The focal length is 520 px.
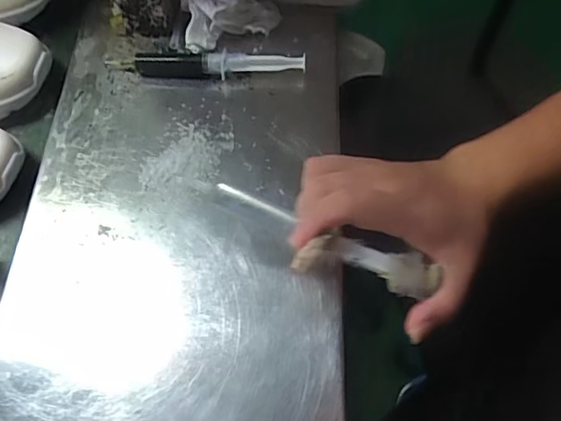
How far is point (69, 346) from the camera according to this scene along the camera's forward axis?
0.34 metres

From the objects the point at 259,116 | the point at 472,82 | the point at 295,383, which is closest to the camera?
the point at 295,383

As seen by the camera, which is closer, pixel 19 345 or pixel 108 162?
pixel 19 345

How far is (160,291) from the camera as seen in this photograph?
36.0 centimetres

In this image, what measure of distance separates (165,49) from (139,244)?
180 mm

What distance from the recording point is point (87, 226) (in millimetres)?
377

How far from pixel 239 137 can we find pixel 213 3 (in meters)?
0.12

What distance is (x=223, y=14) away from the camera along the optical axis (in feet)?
1.42

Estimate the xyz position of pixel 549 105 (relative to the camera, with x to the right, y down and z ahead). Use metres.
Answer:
(0.194, -0.075, 0.370)

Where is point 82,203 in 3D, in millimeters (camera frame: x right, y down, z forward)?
(-147, -5, 383)

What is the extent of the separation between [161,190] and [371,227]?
17.2 cm

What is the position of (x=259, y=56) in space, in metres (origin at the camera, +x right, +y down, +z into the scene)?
(-0.018, -0.128, 0.429)

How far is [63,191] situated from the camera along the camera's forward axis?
0.39 metres

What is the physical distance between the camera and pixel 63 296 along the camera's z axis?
357mm

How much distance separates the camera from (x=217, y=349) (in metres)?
0.34

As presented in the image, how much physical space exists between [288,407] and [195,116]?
234mm

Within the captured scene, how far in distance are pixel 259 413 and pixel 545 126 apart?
0.28 metres

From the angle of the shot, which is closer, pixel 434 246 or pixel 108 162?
pixel 434 246

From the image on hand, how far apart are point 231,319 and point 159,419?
0.246ft

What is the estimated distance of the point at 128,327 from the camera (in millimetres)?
348

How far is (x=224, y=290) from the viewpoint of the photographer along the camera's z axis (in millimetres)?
356

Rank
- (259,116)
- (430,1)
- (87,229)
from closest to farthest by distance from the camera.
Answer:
1. (87,229)
2. (259,116)
3. (430,1)

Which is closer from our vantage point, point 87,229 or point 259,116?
point 87,229
